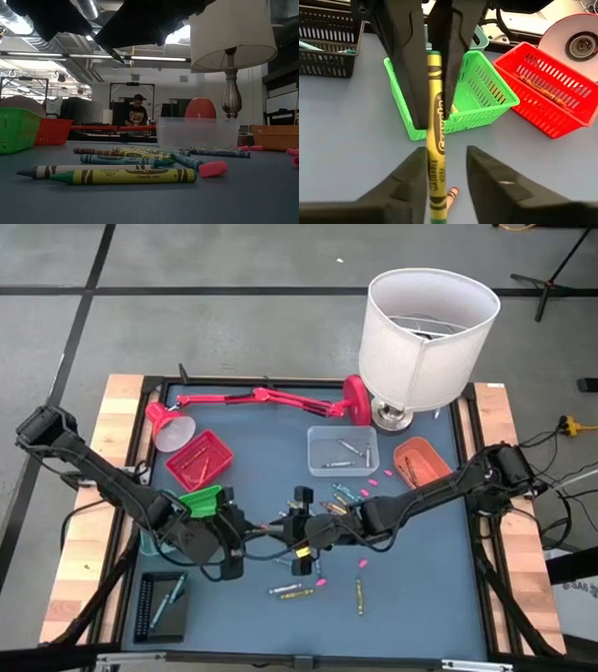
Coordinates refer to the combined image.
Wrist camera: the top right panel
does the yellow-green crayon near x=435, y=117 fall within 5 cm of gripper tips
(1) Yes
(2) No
(1)
